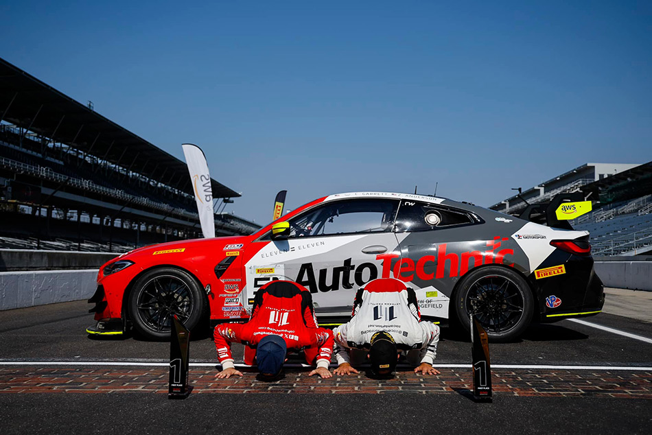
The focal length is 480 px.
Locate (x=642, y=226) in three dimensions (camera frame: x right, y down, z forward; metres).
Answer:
(23.44, 0.63, 35.72)

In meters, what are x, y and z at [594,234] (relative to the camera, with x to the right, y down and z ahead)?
(23.31, 1.46, 41.88)

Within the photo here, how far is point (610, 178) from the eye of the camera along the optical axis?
50.3m

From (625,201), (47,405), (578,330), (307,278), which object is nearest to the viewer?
(47,405)

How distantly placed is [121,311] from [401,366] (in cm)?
312

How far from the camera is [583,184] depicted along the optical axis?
209 feet

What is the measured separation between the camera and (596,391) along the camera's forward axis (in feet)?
11.2

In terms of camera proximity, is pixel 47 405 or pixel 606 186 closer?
pixel 47 405

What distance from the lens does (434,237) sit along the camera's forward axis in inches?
211

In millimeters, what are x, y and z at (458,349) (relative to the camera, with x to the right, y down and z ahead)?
(1361, 1354, 4945)

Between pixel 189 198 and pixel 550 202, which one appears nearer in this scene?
pixel 550 202

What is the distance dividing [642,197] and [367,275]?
4833cm

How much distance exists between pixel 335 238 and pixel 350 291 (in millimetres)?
619

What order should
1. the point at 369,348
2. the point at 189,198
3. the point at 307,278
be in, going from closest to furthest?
1. the point at 369,348
2. the point at 307,278
3. the point at 189,198

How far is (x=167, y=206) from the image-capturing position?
49.4 meters

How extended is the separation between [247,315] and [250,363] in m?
1.10

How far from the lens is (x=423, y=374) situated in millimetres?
3928

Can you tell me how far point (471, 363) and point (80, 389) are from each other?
126 inches

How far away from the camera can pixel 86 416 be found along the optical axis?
2943 millimetres

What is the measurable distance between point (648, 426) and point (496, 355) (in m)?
1.95

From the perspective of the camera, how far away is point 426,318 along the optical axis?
516cm

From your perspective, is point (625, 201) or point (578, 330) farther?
point (625, 201)

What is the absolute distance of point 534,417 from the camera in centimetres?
289
